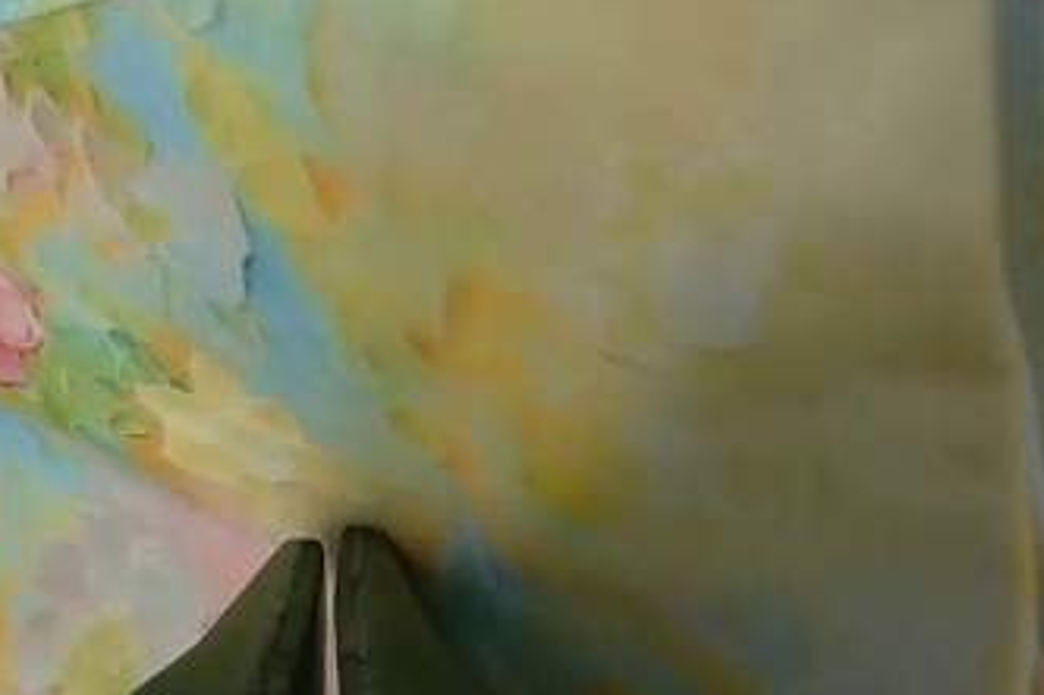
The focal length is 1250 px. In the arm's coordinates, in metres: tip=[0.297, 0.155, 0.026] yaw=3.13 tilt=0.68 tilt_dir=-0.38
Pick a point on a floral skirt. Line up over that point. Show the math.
Floral skirt: at (624, 272)
Where the gripper would land: (333, 562)
Error right in the picture ≈ 0.035 m
Error up in the picture ≈ 0.054 m
Picture right, in the arm's axes = (cos(yaw), sin(yaw)) = (cos(3.13), sin(3.13)) = (-1.000, 0.012)
Picture up, in the arm's axes = (-sin(yaw), cos(yaw)) = (-0.012, -1.000)
Move = error right × picture right + error up × picture up = 0.035 × (-1.000, 0.012) + 0.054 × (-0.012, -1.000) = (-0.036, -0.054) m
Goal = tip + move = (0.297, 0.155) + (-0.036, -0.054) = (0.261, 0.101) m
Length of the move = √((-0.036)² + (-0.054)²) = 0.065 m
Lined up to begin with (within 0.02 m)? 0.065 ≥ 0.02, so no
